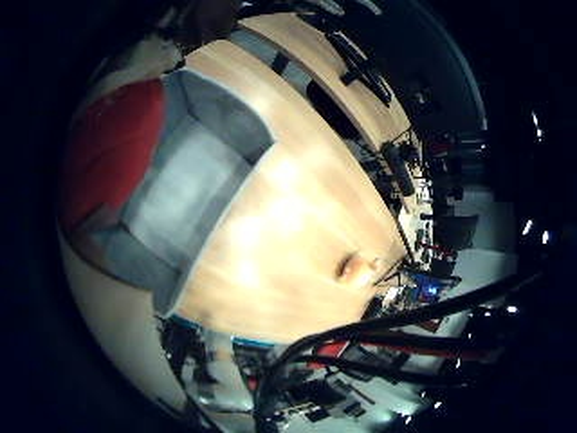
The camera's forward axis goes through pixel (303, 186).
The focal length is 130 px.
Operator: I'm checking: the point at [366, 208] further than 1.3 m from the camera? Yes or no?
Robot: No
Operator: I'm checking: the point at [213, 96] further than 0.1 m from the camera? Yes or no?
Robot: Yes
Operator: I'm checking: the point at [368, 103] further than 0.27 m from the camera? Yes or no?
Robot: Yes
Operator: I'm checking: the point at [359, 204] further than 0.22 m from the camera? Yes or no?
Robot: Yes
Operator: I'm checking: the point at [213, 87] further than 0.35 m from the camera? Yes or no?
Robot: No
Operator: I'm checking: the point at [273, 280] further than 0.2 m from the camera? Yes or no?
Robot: Yes
